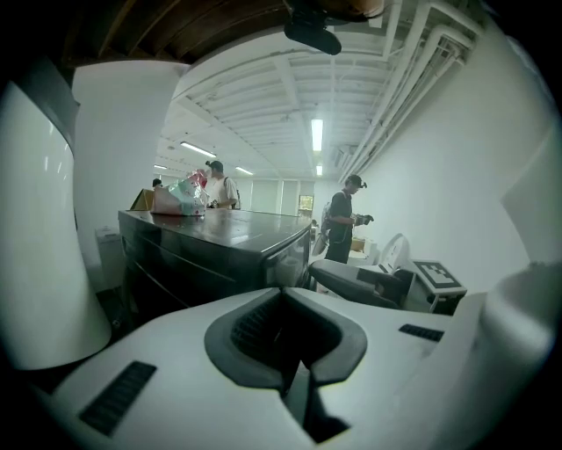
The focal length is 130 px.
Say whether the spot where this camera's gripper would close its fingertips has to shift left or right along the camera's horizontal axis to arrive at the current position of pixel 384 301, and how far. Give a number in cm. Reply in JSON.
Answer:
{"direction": "right", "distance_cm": 9.6}

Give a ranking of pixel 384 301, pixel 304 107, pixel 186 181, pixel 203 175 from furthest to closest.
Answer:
pixel 304 107 → pixel 203 175 → pixel 186 181 → pixel 384 301

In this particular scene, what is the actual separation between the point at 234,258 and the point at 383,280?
15.4 cm

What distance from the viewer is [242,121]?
2.21 meters

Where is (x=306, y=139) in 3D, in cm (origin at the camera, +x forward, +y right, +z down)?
(230.3, 50.8, -164.1)

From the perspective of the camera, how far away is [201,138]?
8.938 feet

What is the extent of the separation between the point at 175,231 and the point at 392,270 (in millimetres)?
2209

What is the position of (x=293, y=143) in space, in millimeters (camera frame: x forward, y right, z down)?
(2887, 311, -1914)

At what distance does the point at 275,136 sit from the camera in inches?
105.35

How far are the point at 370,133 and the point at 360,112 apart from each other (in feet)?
1.69

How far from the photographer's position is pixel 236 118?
2093 millimetres

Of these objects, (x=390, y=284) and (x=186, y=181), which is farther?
(x=186, y=181)

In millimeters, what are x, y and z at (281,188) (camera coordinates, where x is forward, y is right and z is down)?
(4741, 26, -1283)

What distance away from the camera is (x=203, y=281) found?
130 mm

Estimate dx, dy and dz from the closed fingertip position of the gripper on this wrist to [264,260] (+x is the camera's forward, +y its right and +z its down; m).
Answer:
(0.010, -0.023, -0.019)

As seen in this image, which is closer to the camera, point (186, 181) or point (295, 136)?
point (186, 181)

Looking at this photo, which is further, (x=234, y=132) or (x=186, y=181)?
(x=234, y=132)

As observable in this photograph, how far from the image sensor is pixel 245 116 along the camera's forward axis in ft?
6.72

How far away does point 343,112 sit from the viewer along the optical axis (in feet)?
5.39

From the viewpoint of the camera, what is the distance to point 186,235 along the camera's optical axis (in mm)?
138

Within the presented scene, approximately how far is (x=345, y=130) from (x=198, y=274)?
2.98 meters

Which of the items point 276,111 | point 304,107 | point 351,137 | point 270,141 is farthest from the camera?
point 270,141

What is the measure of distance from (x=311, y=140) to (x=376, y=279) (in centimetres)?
288.7

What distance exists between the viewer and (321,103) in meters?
1.55

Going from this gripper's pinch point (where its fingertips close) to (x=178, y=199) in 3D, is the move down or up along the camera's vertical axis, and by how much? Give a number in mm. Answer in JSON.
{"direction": "up", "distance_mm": 116}

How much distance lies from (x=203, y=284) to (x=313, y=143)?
304.6cm

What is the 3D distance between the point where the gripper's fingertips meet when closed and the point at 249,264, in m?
0.04
